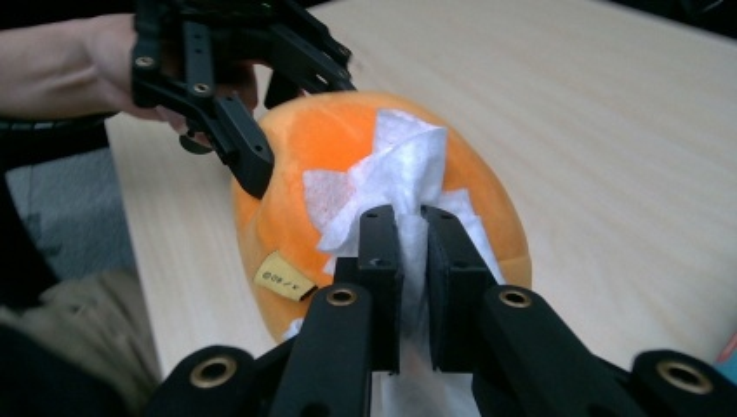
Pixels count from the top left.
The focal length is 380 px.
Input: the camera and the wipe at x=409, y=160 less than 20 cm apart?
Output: yes
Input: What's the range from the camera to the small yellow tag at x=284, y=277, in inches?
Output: 4.2 in, roughly.
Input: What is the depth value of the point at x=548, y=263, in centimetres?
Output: 23.7 cm.
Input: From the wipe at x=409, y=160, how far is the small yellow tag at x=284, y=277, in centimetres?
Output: approx 4.8 cm
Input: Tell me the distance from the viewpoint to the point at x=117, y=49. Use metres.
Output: Depth: 0.203 m.
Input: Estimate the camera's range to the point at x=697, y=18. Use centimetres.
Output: Close to 140.2 cm.
